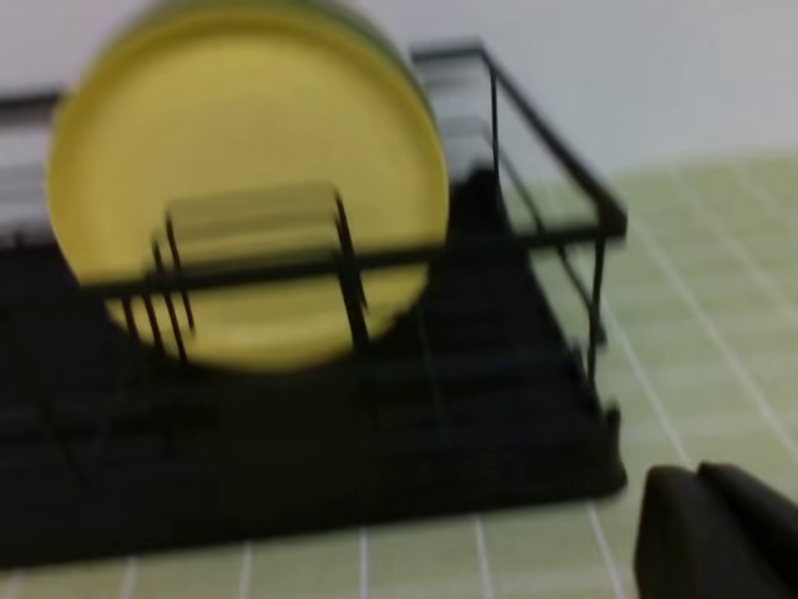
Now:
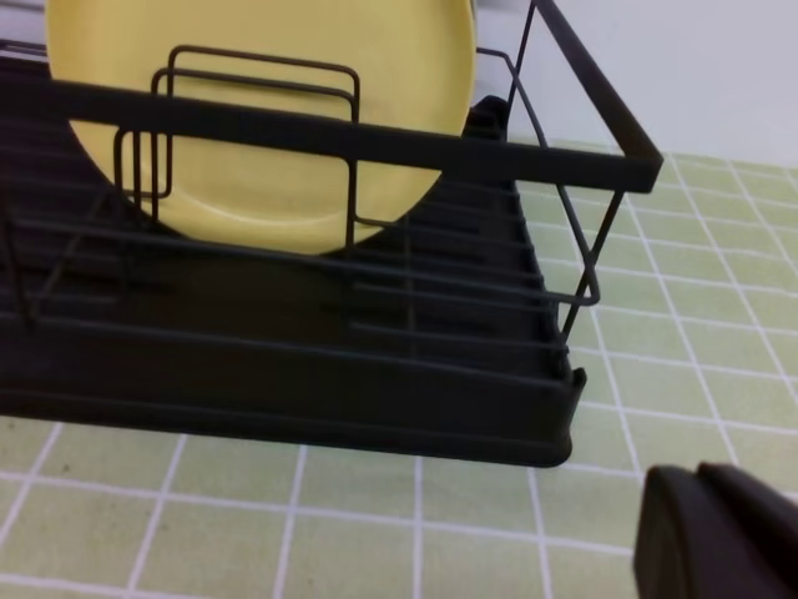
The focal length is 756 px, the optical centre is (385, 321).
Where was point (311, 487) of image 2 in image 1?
[377, 572]
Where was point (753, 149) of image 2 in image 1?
[750, 139]
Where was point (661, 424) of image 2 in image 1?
[713, 430]
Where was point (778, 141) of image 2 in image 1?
[773, 125]
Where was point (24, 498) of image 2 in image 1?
out of view
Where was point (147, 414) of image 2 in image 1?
[212, 538]
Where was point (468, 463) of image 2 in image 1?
[525, 514]
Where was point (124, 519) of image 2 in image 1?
out of view
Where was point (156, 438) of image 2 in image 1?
[225, 559]
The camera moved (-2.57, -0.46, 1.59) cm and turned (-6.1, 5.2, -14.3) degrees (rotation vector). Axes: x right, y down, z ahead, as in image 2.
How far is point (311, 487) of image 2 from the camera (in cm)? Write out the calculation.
Same point in image 1: (377, 572)
Lens distortion: small
With the camera's turn undone = (377, 572) rotated by (6.1, -5.2, 14.3) degrees = (259, 470)
Parallax in x = 259 − 311 = -52 px
Pixels from centre = 259 − 385 = -126 px
Depth = (focal length × move right − pixels from centre × move ahead) / parallax = (756 × (-2.57) − (-126) × 1.59) / (-52) = (-1942.92 − (-200.34)) / (-52) = -1742.58 / (-52) = 33.5 cm
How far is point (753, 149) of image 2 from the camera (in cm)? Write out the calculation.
Same point in image 1: (750, 139)
Lens distortion: small
With the camera's turn undone = (750, 139) rotated by (6.1, -5.2, 14.3) degrees = (719, 149)
Parallax in x = 719 − 753 = -34 px
Pixels from centre = 719 − 385 = 334 px
Depth = (focal length × move right − pixels from centre × move ahead) / parallax = (756 × (-2.57) − 334 × 1.59) / (-34) = (-1942.92 − 531.06) / (-34) = -2473.98 / (-34) = 72.8 cm
